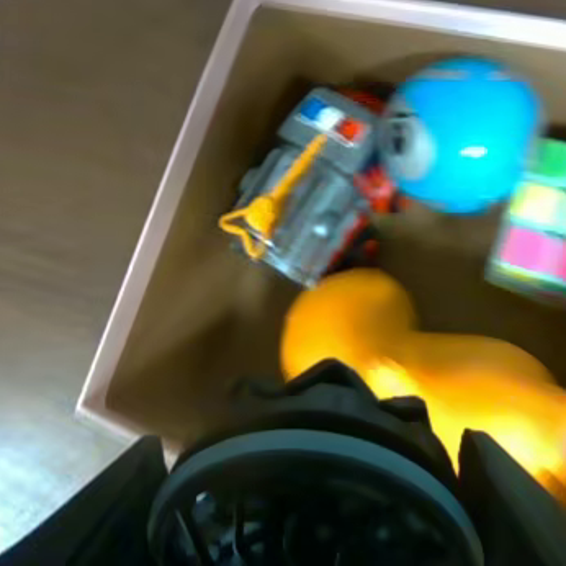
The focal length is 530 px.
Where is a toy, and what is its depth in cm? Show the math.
Pixel: (462, 113)
Opposite edges: (428, 204), (485, 60)
Size in pixels = sqrt((485 - 428)^2 + (204 - 60)^2) = 155 px
Actual size: about 5.5 cm
Depth = focal length * actual size / size in pixels = 530 * 5.5 / 155 = 18.8 cm
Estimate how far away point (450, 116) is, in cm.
18.8
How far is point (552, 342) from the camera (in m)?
0.252
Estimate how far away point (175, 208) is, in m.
0.212
